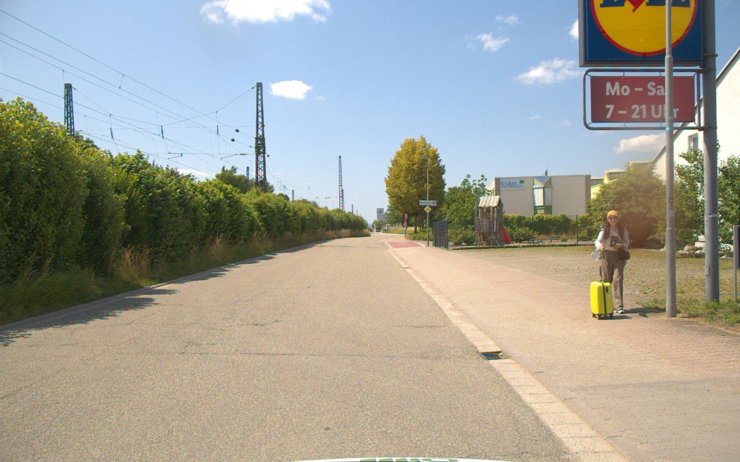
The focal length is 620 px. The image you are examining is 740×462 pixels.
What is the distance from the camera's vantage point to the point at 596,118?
9.85m

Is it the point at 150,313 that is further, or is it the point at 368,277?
the point at 368,277

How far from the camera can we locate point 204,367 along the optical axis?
6.66 meters

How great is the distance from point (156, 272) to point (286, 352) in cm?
1084

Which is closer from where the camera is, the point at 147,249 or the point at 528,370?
the point at 528,370

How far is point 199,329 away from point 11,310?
3265 millimetres

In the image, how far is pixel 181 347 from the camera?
784 centimetres

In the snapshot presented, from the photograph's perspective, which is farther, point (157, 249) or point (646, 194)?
point (646, 194)

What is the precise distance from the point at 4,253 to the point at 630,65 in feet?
33.9

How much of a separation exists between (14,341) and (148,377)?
309cm

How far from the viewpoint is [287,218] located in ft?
148

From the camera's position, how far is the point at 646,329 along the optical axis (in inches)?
330

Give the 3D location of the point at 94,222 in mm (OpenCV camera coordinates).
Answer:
(-6593, -110, 14584)

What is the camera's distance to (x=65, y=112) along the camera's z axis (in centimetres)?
5152

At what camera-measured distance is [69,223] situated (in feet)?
41.4

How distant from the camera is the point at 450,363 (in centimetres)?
705

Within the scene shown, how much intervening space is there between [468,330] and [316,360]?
10.3ft

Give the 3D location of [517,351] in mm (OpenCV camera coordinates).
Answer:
(1716, 1442, 7576)

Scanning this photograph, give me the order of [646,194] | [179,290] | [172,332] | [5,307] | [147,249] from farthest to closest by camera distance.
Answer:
1. [646,194]
2. [147,249]
3. [179,290]
4. [5,307]
5. [172,332]

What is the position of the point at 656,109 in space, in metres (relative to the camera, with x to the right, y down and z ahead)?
(4.50, -1.80, 9.96)

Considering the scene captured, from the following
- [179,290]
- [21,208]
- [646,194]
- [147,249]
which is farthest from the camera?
[646,194]

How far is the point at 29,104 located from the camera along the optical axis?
1251 cm

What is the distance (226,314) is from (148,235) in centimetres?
835
